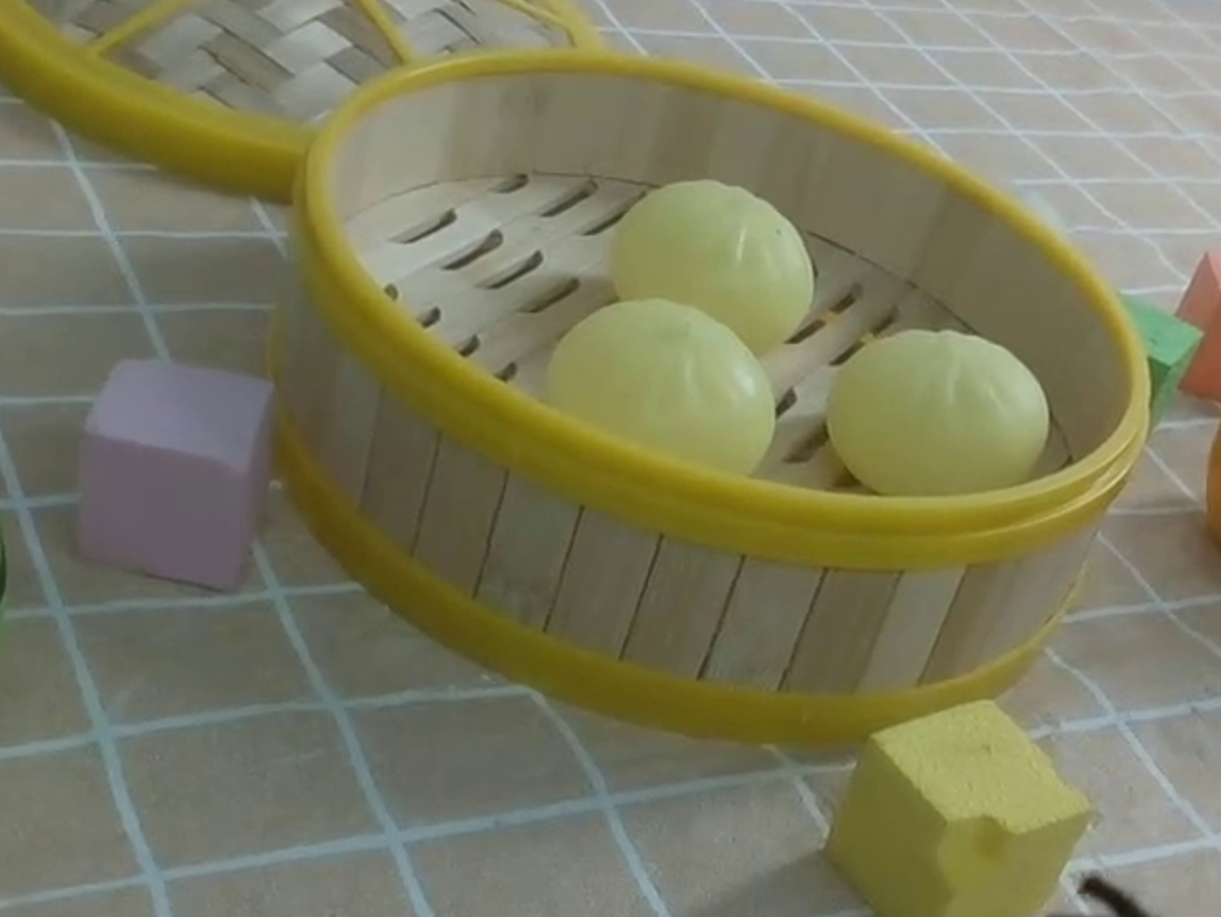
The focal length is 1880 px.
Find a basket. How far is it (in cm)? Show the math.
Position in the image: (763, 609)
Edge pixels: (298, 270), (1095, 536)
Span in the image = √((1095 − 298)² + (536 − 270)²) = 840 px
True span ≈ 19.4 cm
Distance = focal length × true span / span in the image = 1880 × 19.4 / 840 = 43.4 cm
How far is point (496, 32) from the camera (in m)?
0.64
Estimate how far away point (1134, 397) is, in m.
0.48
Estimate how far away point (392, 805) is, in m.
0.39
